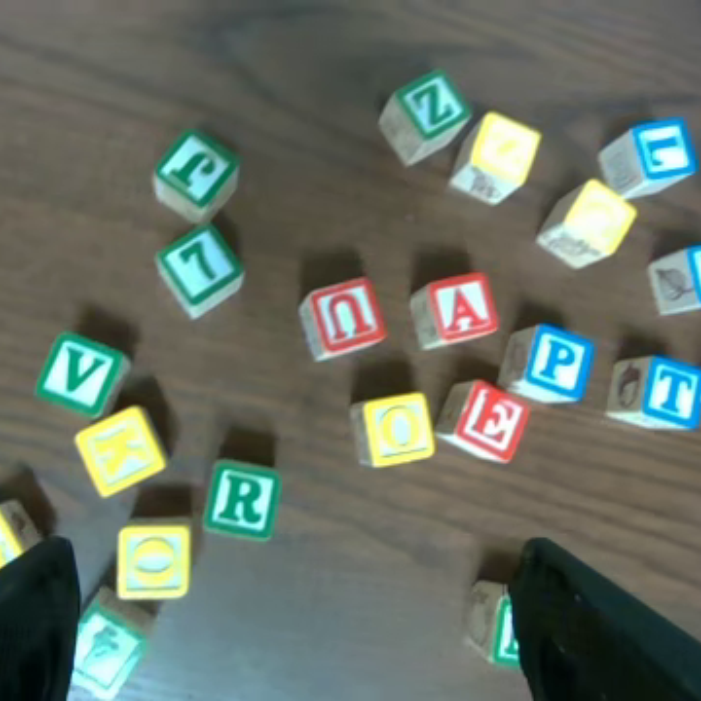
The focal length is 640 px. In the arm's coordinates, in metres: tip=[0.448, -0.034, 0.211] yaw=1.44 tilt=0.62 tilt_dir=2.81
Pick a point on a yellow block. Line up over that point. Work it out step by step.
Yellow block: at (119, 446)
Going straight down, the gripper lands at: (226, 491)
Offset right in the image ≈ -0.046 m
Offset up in the image ≈ 0.019 m
Image right, in the arm's axes = (cos(yaw), sin(yaw)) = (cos(1.44), sin(1.44)) = (0.130, 0.991)
Image up, in the arm's axes = (-sin(yaw), cos(yaw)) = (-0.991, 0.130)
Move = offset right × image right + offset up × image up = -0.046 × (0.130, 0.991) + 0.019 × (-0.991, 0.130) = (-0.025, -0.043) m
Target = tip + move = (0.448, -0.034) + (-0.025, -0.043) = (0.423, -0.077) m
Length of the move = √((-0.025)² + (-0.043)²) = 0.050 m
Lined up before the move (within 0.02 m)? 0.050 ≥ 0.02, so no
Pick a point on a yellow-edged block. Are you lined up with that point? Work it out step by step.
Yellow-edged block: at (154, 542)
Going straight down, the gripper lands at: (226, 491)
Offset right in the image ≈ -0.030 m
Offset up in the image ≈ -0.021 m
Image right, in the arm's axes = (cos(yaw), sin(yaw)) = (cos(1.44), sin(1.44)) = (0.130, 0.991)
Image up, in the arm's axes = (-sin(yaw), cos(yaw)) = (-0.991, 0.130)
Move = offset right × image right + offset up × image up = -0.030 × (0.130, 0.991) + (-0.021) × (-0.991, 0.130) = (0.017, -0.032) m
Target = tip + move = (0.448, -0.034) + (0.017, -0.032) = (0.465, -0.066) m
Length of the move = √(0.017² + (-0.032)²) = 0.036 m
Lined up (within 0.02 m)? 0.036 ≥ 0.02, so no
